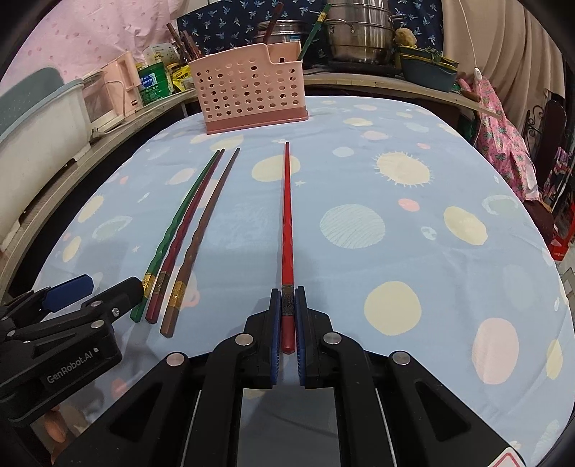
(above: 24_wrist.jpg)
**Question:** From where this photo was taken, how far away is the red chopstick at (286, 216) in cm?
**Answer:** 17.2 centimetres

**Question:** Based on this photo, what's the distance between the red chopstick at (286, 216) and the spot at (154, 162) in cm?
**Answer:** 28.8 centimetres

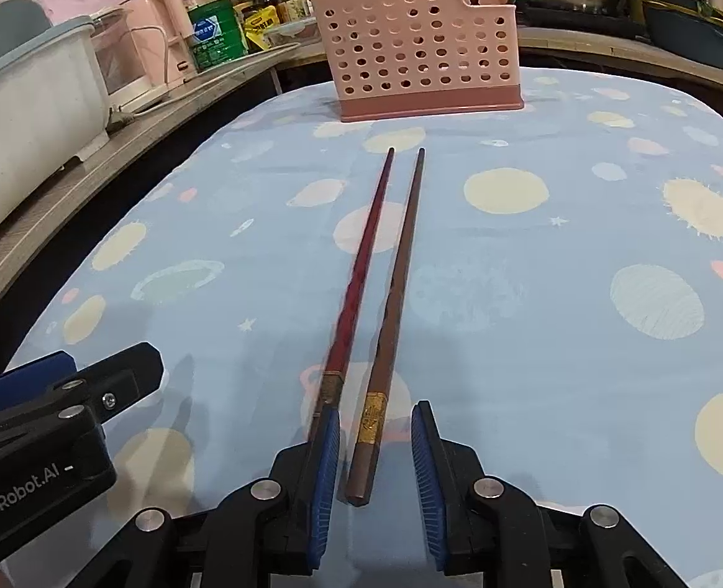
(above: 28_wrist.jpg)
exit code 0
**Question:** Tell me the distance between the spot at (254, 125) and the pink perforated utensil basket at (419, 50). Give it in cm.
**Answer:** 23.1 centimetres

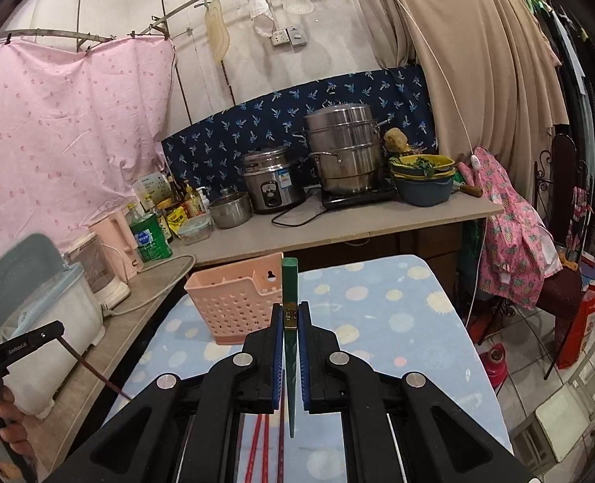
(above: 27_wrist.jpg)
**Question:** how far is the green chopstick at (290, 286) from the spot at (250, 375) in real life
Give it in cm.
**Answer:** 4.2 centimetres

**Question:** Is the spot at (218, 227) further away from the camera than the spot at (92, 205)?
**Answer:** Yes

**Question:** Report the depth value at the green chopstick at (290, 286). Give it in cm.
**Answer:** 10.0 centimetres

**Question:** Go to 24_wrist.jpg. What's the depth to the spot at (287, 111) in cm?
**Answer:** 32.5 centimetres

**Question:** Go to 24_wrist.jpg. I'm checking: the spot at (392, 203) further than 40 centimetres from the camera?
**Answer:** No

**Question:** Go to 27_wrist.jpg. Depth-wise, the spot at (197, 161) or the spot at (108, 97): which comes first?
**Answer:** The spot at (108, 97)

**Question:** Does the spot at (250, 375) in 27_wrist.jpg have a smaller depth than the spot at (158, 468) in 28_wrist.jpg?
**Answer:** Yes

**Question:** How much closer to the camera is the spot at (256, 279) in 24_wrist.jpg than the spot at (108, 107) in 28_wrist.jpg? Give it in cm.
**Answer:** 24.8 centimetres

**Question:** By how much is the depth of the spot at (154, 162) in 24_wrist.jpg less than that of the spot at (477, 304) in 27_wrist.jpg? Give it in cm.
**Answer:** 62.9 centimetres

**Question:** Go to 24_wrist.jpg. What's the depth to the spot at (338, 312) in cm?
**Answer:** 12.1 centimetres

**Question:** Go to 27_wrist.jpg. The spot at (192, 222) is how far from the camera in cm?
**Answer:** 99.6 centimetres

